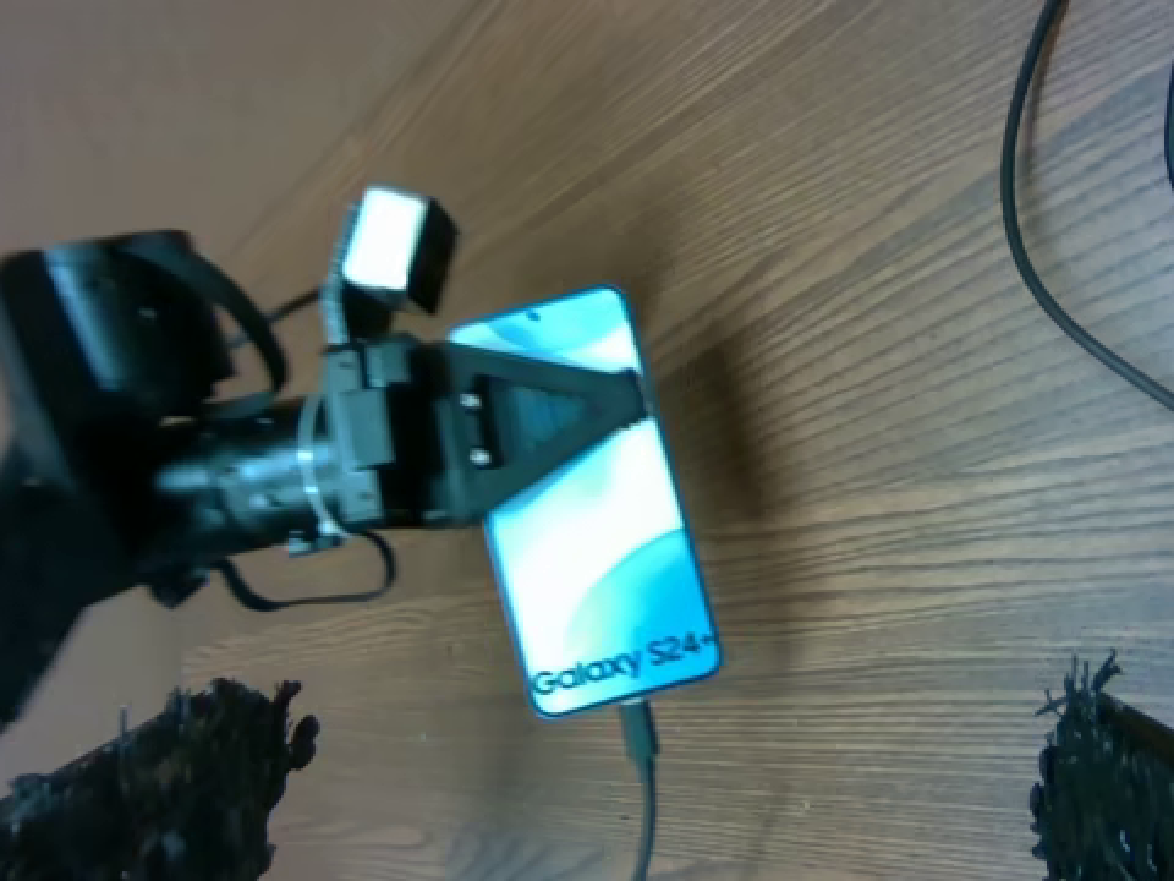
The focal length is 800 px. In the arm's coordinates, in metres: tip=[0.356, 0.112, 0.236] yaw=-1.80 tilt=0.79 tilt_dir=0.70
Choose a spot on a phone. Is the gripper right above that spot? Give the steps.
Phone: pixel (590, 537)
Spot straight below the gripper: (1103, 538)
Gap right in the image: about -0.160 m
Gap up in the image: about -0.002 m
Image right, in the arm's axes = (cos(yaw), sin(yaw)) = (cos(-1.80), sin(-1.80)) = (-0.227, -0.974)
Image up, in the arm's axes = (-sin(yaw), cos(yaw)) = (0.974, -0.227)
Move = gap right * image right + gap up * image up = -0.160 * (-0.227, -0.974) + (-0.002) * (0.974, -0.227) = (0.034, 0.156) m
New position = tip + move = (0.356, 0.112) + (0.034, 0.156) = (0.390, 0.268) m
Length of the move = sqrt(0.034^2 + 0.156^2) = 0.160 m
Lined up (within 0.02 m)? 0.160 >= 0.02, so no
